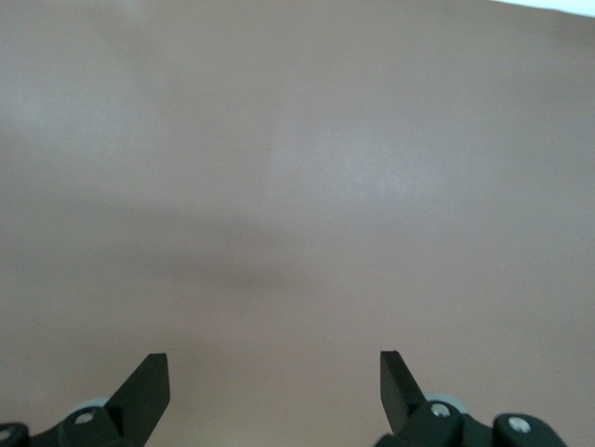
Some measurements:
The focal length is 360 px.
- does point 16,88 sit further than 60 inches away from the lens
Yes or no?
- no
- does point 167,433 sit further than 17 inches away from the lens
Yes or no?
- yes
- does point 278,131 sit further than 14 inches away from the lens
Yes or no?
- yes
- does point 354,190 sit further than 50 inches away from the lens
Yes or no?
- no
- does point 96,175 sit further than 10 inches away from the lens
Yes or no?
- yes
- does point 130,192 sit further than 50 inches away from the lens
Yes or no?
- no
